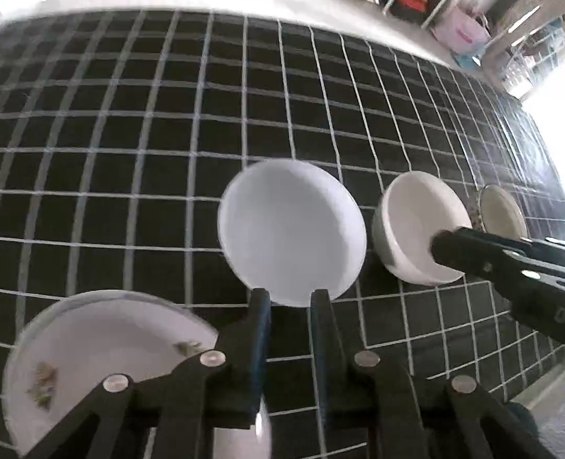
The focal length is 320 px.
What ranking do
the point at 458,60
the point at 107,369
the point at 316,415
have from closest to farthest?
the point at 107,369 → the point at 316,415 → the point at 458,60

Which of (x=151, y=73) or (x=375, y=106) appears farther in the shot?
(x=375, y=106)

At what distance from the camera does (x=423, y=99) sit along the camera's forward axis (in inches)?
17.39

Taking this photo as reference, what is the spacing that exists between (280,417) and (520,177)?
0.561 metres

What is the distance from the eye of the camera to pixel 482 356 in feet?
1.010

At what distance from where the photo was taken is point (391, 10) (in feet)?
4.615

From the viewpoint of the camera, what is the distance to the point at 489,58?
61.45 inches

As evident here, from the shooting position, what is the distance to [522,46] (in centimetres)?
155.9

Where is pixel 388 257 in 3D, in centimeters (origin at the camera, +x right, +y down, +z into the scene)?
(9.1, 2.4, 26.1)

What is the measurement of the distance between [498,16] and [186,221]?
226.4 centimetres

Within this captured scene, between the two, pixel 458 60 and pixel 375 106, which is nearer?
pixel 375 106

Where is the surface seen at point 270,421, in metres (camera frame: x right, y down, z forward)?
(-0.010, 0.158, 0.227)

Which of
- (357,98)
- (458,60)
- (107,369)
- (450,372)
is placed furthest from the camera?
(458,60)

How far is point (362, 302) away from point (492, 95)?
602mm

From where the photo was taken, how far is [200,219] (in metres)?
0.273

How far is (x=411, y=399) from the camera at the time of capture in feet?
0.200

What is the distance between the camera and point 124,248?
24.4cm

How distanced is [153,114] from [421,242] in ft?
1.026

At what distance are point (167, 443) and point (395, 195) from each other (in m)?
0.277

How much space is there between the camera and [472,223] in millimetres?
313

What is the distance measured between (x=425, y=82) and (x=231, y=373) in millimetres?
548

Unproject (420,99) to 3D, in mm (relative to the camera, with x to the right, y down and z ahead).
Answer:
(217, -203, 437)

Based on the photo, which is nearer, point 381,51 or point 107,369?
point 107,369
